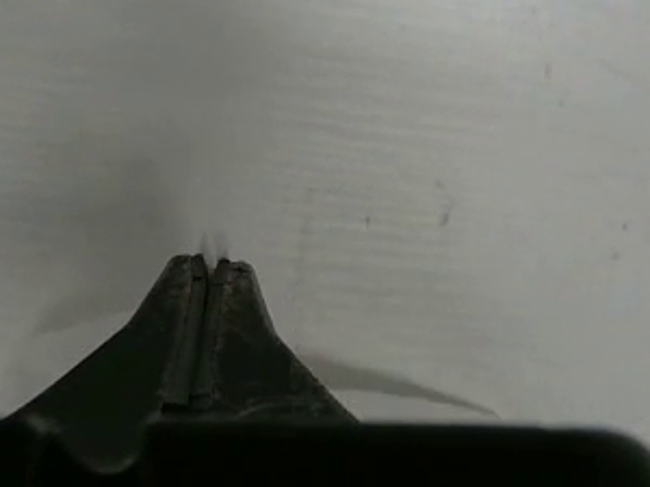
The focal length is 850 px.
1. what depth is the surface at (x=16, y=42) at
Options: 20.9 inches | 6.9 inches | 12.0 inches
6.9 inches
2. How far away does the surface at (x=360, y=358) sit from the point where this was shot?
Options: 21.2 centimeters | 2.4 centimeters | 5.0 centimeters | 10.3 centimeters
21.2 centimeters
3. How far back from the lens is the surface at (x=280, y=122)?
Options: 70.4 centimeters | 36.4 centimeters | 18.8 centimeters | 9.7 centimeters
18.8 centimeters
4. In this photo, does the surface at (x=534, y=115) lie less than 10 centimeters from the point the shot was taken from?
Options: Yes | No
No
